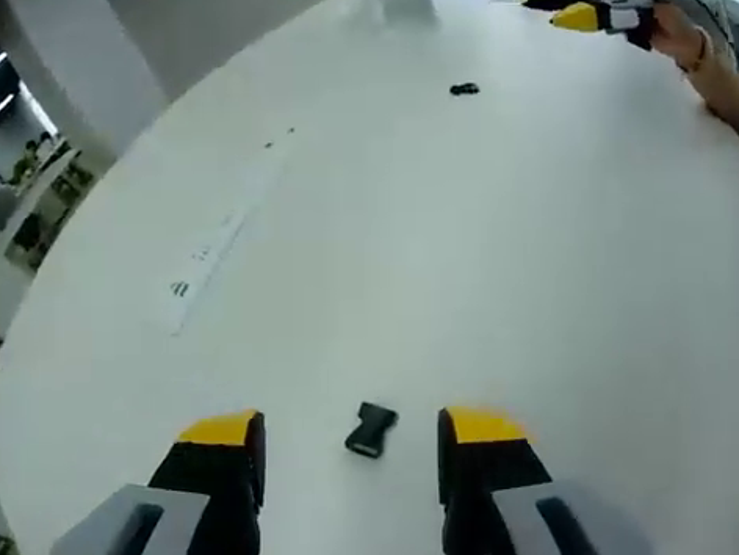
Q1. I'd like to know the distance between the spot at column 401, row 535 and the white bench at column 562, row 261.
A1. About 0.185 m.

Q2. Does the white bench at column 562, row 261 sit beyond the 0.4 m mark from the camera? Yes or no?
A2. no

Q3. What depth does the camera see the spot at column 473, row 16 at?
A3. About 0.490 m from the camera.

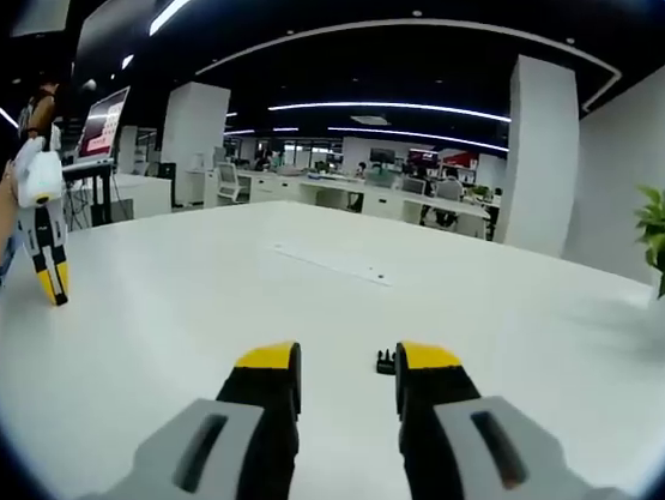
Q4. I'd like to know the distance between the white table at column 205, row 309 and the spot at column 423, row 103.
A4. About 4.609 m.

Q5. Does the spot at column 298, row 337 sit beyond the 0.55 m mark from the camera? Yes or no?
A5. no

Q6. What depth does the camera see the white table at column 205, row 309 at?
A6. About 0.273 m from the camera.

